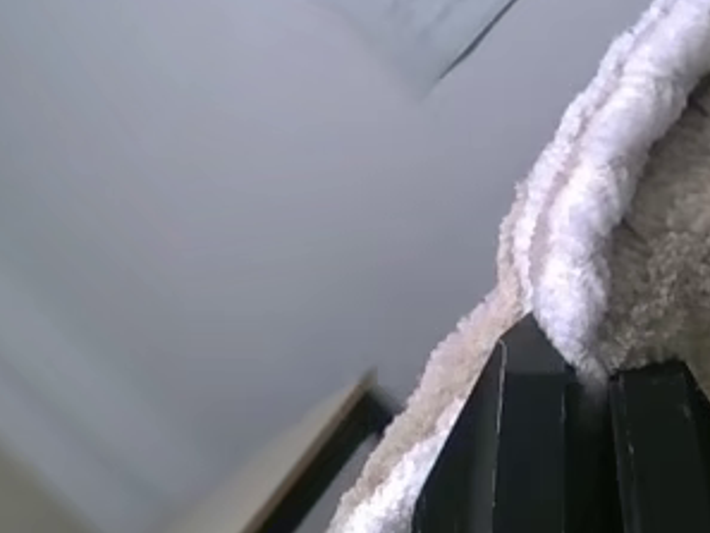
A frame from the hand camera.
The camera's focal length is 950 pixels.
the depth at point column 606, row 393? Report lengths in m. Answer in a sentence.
Measured from the camera, point column 606, row 393 is 0.101 m away.
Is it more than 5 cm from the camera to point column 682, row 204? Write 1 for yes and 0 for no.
1
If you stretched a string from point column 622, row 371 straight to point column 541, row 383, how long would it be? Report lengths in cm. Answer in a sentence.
The vector from point column 622, row 371 to point column 541, row 383 has a length of 1.0 cm.
